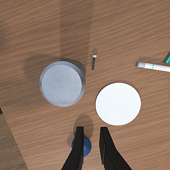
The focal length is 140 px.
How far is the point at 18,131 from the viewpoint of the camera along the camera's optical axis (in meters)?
0.31

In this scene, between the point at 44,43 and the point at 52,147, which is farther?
the point at 52,147

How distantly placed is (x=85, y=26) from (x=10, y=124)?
0.27 meters

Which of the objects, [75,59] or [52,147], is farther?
[52,147]

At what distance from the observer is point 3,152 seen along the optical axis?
1.36 m

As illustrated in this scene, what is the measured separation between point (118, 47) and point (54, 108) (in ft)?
0.60

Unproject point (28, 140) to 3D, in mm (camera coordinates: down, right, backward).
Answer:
(129, -131, -315)

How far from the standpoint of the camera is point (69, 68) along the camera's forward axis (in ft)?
0.49

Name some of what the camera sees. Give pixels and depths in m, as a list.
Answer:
- coaster (117,103): 0.292 m
- bolt (93,61): 0.274 m
- pen (165,68): 0.272 m
- can (63,82): 0.152 m

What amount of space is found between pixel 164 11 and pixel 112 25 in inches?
3.80

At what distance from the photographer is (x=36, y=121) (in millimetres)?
306

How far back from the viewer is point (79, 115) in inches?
11.90

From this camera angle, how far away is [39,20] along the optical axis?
0.27m

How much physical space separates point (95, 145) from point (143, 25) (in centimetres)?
26.9

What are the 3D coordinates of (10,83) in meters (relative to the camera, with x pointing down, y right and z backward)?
(-0.003, -0.159, -0.290)

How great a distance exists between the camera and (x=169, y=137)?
1.016ft

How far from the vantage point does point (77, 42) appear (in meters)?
0.27
